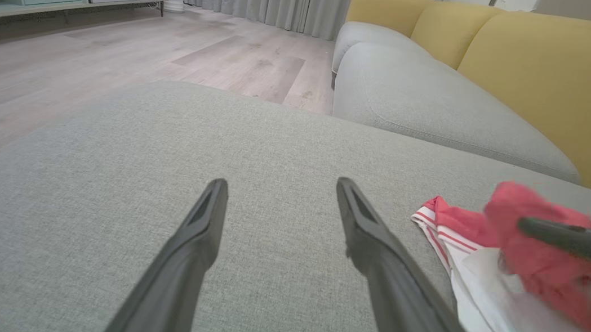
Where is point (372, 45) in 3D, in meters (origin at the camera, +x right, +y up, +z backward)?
(0.391, 0.614, -1.406)

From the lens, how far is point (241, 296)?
182mm

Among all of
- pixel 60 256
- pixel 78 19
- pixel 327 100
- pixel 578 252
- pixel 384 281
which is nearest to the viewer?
pixel 384 281

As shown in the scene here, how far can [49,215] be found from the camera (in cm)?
19.6

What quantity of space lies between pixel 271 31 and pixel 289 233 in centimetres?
327.9

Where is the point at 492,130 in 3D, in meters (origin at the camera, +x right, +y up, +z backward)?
(0.468, 0.085, -0.666)

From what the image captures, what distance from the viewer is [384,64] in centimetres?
99.8

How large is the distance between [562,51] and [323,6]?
9.626ft

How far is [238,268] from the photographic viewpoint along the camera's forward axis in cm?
19.6

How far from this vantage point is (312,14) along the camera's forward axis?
335.7 cm

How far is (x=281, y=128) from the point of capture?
0.379 metres

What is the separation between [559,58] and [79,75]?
186.6 cm

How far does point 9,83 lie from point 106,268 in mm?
1395

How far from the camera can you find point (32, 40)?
1.410 m

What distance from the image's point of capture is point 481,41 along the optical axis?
135.5cm

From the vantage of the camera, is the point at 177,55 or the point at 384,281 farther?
the point at 177,55

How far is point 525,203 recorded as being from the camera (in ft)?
0.648

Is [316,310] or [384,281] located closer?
[384,281]

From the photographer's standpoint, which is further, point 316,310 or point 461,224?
point 461,224

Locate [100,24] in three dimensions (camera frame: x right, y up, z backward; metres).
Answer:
(-1.453, 1.058, -1.915)

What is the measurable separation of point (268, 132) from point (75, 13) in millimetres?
2586

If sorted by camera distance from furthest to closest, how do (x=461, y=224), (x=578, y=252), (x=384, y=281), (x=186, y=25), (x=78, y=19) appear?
(x=186, y=25) > (x=78, y=19) > (x=461, y=224) > (x=578, y=252) > (x=384, y=281)

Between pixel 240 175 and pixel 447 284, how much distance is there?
201 millimetres
